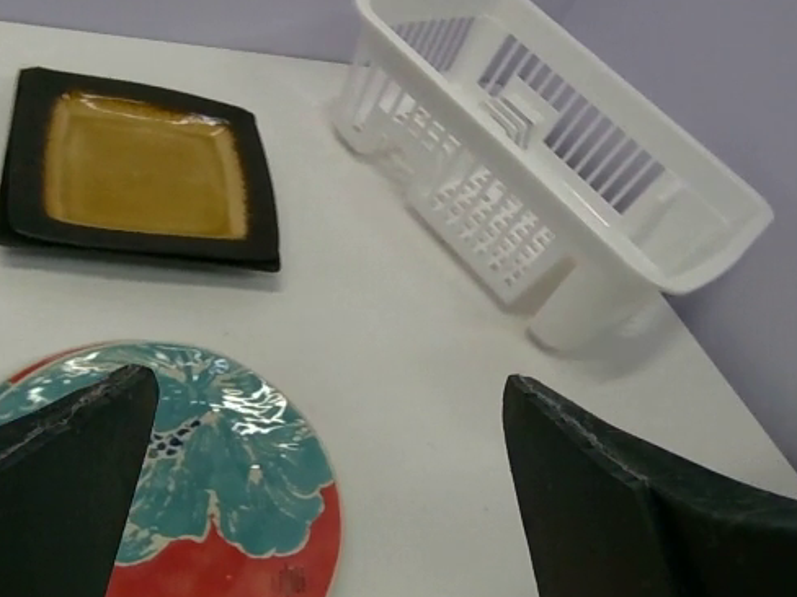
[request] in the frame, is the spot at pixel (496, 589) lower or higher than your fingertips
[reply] In the frame, the spot at pixel (496, 589) appears lower than the fingertips.
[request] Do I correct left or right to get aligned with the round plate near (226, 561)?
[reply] My answer: left.
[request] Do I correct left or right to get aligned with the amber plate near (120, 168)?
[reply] My answer: left.
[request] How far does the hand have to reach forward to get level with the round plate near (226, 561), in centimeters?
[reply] Approximately 3.8 centimeters.
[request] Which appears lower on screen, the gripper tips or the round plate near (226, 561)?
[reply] The round plate near (226, 561) is lower in the picture.
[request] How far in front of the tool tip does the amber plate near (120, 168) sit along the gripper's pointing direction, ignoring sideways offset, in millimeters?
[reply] Something like 334 millimeters.
